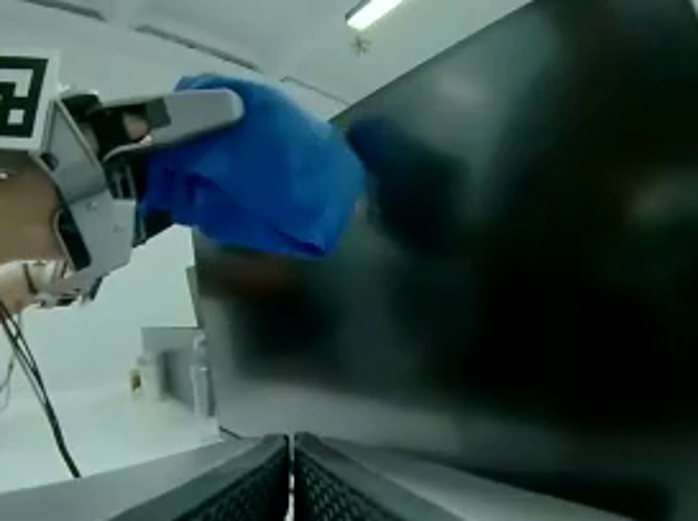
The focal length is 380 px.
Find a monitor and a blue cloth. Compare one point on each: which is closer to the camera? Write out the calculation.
Monitor: pixel (545, 294), depth ~ 19.7 cm
Blue cloth: pixel (279, 180), depth ~ 27.0 cm
Compare the depths: 19.7 < 27.0
Answer: monitor
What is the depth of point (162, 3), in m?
2.76
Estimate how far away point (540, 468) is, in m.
0.20
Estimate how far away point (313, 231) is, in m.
0.27
